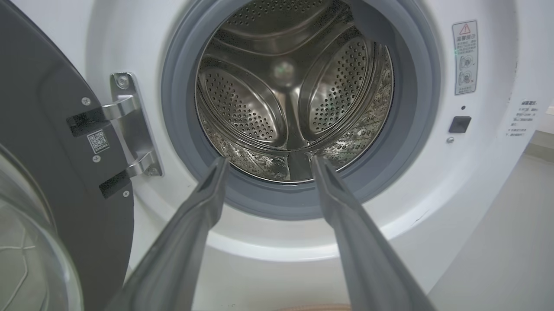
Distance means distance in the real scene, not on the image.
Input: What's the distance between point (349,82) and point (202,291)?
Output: The distance is about 65.8 centimetres.
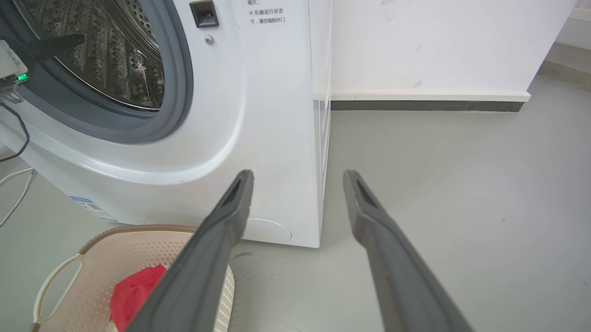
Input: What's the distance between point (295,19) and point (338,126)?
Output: The distance is about 69.3 centimetres.
